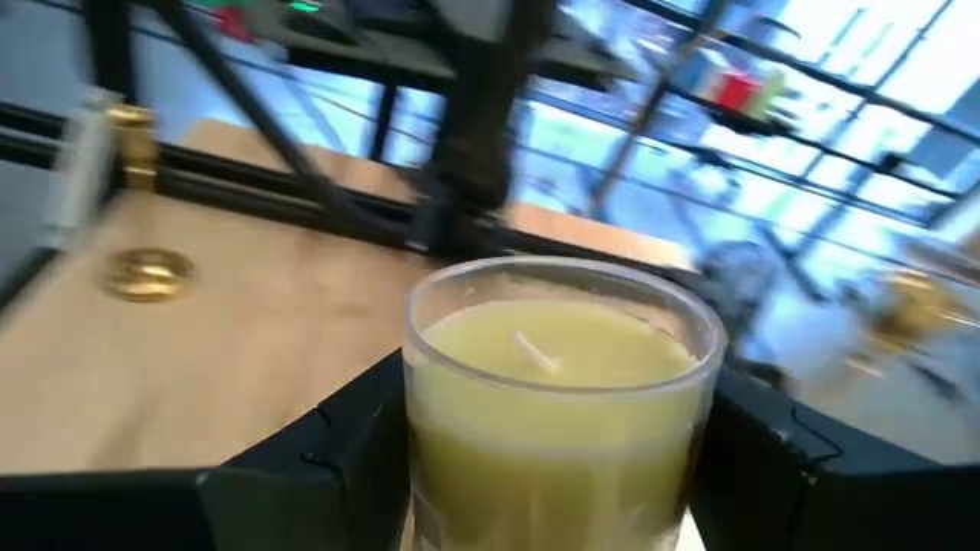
whats the distance gripper tips -> the yellow candle jar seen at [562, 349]
Use centimeters.
~1.5 centimeters
